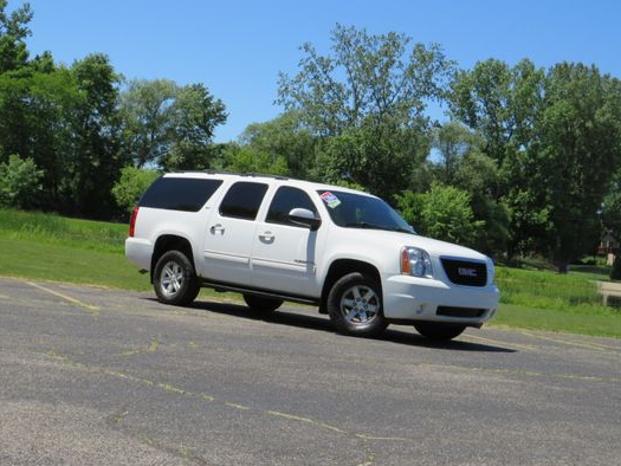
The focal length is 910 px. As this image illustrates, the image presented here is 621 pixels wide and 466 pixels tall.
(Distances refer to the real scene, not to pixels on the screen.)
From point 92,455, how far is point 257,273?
8.32 meters

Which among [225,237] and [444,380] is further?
[225,237]

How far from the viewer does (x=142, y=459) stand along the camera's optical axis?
486cm

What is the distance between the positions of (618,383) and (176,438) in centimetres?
601

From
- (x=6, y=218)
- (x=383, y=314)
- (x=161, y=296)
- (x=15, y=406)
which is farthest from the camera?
(x=6, y=218)

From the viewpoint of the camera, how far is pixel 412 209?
2870 inches

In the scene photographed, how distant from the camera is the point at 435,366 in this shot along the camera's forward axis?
974 cm

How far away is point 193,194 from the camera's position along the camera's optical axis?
14.4 m

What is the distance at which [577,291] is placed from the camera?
136ft

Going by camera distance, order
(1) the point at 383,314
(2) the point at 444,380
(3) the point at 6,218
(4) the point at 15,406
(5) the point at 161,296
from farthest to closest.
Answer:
(3) the point at 6,218 > (5) the point at 161,296 > (1) the point at 383,314 > (2) the point at 444,380 > (4) the point at 15,406

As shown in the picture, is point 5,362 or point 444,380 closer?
point 5,362

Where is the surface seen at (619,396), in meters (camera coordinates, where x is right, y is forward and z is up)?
(2.96, 8.78, -1.57)

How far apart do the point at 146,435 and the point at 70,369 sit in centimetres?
213

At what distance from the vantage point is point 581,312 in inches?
1064

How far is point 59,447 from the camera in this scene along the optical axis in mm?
4944

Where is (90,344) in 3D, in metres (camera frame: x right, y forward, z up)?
(-2.12, 8.72, -1.07)

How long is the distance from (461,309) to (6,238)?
76.7 ft

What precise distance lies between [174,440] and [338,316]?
694 cm

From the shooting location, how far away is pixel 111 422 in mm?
5614

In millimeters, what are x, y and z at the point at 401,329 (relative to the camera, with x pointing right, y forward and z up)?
(1453, 14533, -1537)

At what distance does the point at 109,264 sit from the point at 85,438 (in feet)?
63.1

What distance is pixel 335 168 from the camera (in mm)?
76967

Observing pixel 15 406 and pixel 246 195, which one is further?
pixel 246 195
